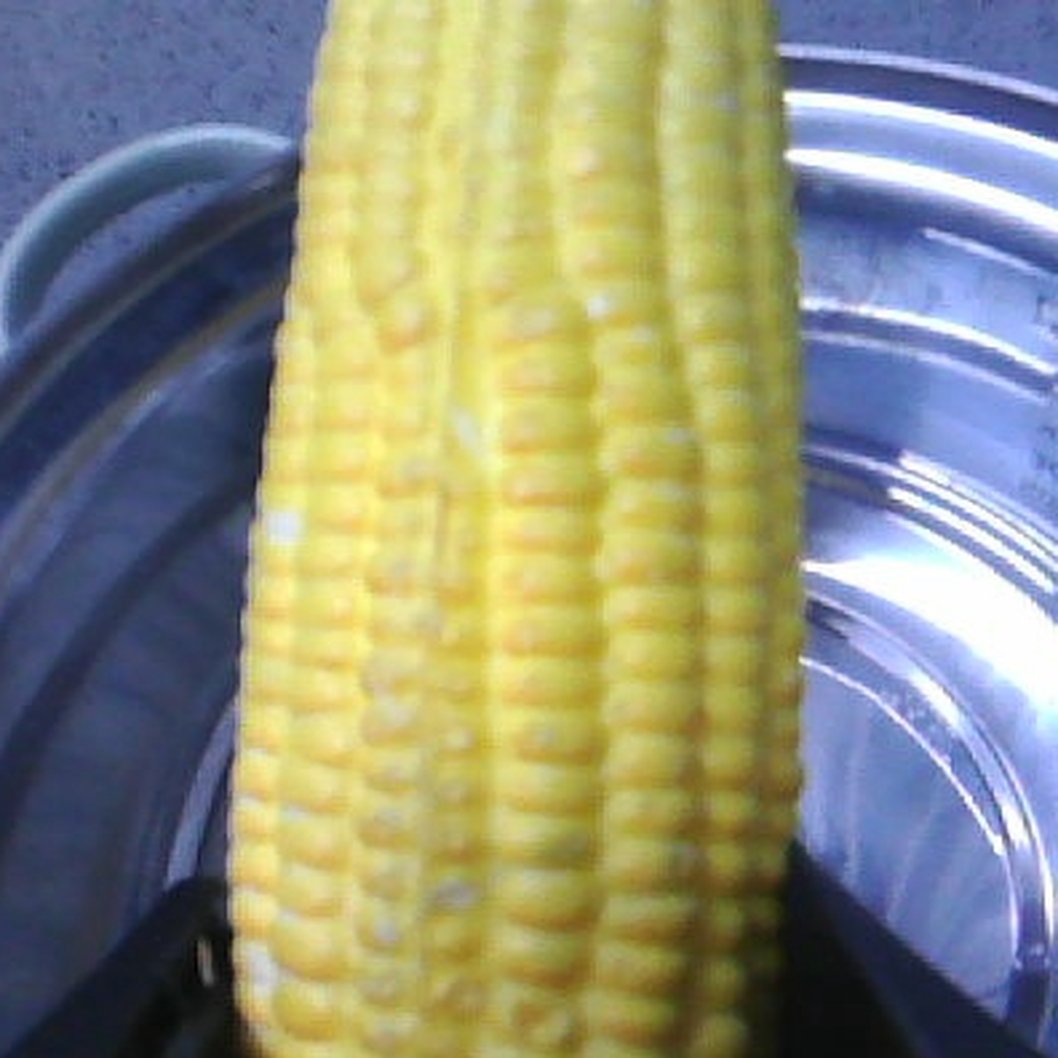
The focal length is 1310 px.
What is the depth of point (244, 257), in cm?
21.6
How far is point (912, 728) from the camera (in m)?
0.239
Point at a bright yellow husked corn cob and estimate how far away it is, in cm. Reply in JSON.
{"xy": [519, 773], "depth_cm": 9.4}
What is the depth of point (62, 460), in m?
0.210
